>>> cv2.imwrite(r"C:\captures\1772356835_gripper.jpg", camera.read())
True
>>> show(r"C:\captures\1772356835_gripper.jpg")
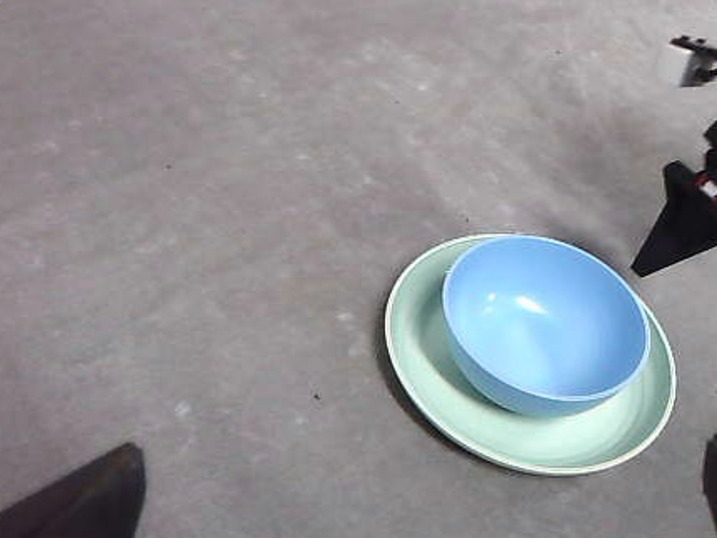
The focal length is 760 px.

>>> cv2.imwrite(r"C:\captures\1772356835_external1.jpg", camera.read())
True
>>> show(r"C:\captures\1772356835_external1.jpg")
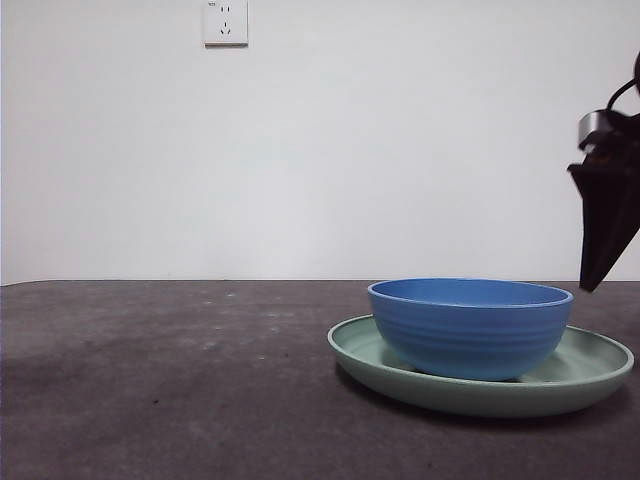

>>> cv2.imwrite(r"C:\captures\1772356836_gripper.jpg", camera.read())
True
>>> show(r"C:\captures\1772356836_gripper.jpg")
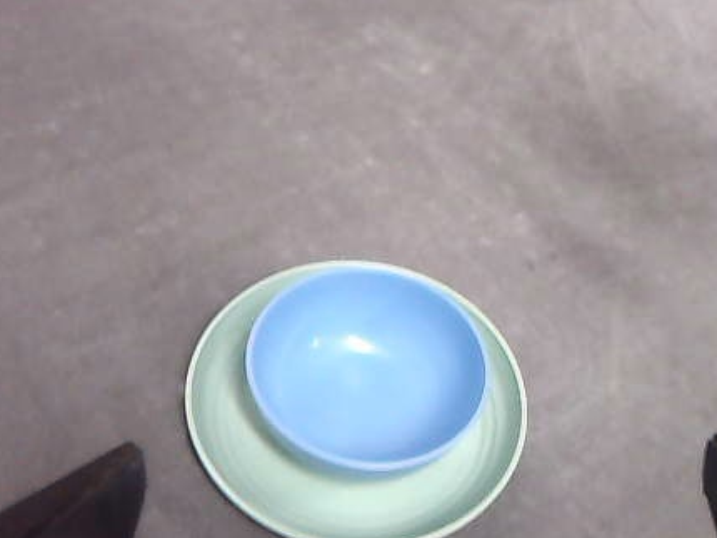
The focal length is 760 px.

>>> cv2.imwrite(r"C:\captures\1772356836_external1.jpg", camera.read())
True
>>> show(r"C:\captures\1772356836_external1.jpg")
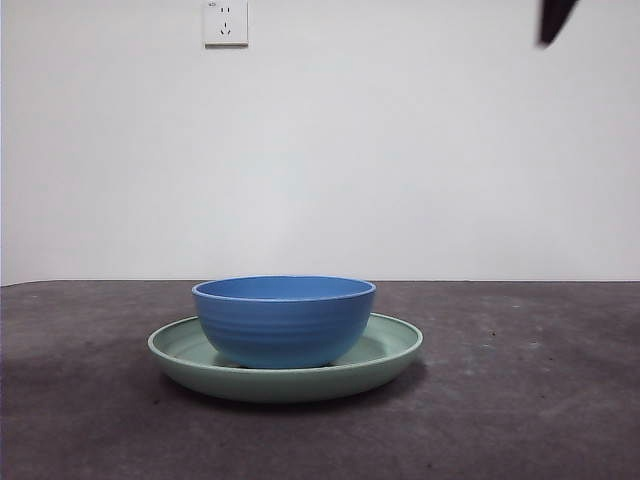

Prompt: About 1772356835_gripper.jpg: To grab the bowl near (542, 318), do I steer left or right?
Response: right

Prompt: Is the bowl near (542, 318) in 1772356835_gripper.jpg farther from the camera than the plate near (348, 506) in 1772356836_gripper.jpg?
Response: yes

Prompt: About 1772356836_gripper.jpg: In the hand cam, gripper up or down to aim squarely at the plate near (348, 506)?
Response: down

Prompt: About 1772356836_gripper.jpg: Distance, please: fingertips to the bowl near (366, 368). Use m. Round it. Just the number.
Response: 0.37

